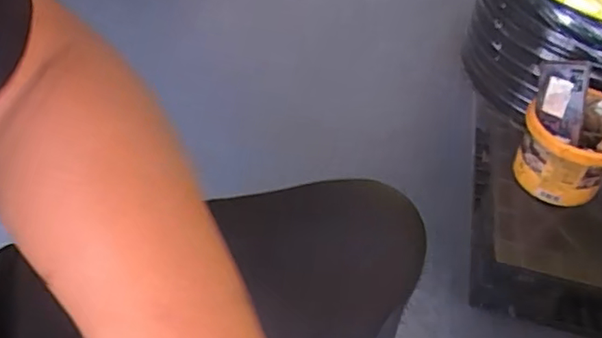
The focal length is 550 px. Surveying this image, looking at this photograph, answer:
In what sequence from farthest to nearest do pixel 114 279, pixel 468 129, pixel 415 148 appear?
pixel 415 148
pixel 468 129
pixel 114 279

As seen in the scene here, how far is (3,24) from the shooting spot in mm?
210

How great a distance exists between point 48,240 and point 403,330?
87.3 cm

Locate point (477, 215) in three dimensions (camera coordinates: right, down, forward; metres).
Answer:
(0.375, 0.100, 1.174)

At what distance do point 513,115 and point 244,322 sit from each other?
1054 mm

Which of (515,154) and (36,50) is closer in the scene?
(36,50)

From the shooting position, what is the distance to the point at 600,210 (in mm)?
1027

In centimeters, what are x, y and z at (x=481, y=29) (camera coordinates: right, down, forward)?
(37.9, -29.3, 114.8)

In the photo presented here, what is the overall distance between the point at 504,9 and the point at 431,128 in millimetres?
563

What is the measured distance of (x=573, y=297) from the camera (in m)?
1.008

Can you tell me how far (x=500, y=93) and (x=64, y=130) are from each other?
105.9cm

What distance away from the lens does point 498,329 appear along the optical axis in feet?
3.357

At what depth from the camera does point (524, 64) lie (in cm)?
108.4

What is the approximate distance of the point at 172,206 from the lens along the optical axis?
227mm

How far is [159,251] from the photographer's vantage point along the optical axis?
216 millimetres

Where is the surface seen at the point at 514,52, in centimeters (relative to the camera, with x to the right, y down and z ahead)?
(42.4, -23.2, 108.7)

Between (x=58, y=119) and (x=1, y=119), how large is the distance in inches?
1.34

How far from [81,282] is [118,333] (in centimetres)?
2.9

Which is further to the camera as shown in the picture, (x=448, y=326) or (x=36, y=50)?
(x=448, y=326)

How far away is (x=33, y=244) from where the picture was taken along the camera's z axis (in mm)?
240

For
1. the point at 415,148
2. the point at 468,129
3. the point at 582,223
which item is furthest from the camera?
the point at 415,148

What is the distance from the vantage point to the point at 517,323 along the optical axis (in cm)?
102.9

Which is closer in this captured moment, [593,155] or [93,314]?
[93,314]
